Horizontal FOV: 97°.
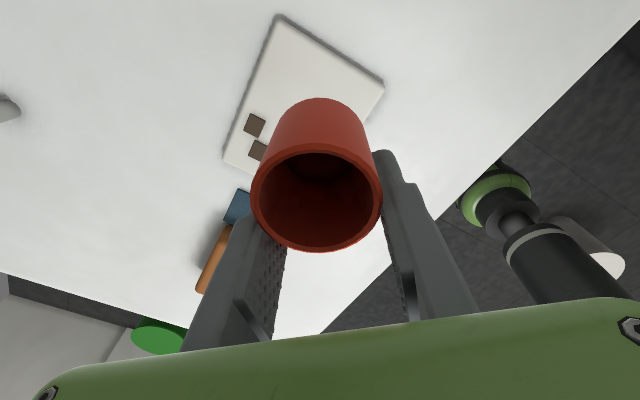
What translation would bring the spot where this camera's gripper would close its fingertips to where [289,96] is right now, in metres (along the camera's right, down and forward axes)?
(-0.035, -0.089, 0.138)

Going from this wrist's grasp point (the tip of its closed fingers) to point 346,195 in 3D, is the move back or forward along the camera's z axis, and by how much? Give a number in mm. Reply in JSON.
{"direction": "back", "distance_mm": 21}

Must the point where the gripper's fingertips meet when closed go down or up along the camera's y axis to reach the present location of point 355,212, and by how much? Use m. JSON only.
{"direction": "down", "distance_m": 0.019}

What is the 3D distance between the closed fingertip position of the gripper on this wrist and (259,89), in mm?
177

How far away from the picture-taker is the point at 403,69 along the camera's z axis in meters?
0.276

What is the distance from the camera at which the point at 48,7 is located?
0.255m

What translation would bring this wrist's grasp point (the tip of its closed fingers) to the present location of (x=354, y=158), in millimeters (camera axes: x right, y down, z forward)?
(6, 2, -62)

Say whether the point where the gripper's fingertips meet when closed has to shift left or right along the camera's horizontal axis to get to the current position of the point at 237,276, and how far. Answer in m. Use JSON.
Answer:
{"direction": "left", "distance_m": 0.028}

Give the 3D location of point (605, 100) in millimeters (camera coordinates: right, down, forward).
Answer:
(1106, -385, 1096)

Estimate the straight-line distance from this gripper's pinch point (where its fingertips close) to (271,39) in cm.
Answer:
17.8

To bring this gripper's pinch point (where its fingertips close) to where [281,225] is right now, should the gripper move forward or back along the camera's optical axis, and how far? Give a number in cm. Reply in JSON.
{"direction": "back", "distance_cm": 3.9}

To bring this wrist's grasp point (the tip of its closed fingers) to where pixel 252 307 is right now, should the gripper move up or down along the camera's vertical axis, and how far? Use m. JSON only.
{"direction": "down", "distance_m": 0.045}

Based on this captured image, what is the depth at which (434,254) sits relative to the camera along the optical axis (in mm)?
70

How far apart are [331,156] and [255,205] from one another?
5.4cm

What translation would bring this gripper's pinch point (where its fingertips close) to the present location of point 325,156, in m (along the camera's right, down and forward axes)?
(-0.002, -0.006, -0.010)

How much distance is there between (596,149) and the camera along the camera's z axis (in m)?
1.208

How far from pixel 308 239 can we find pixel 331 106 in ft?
0.176

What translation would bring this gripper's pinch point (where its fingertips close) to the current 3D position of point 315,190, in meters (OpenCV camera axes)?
(-0.007, 0.010, -0.009)

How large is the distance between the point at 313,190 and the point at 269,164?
54 millimetres

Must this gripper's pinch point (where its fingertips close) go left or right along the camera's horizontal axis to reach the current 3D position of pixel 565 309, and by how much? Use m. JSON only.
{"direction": "right", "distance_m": 0.031}
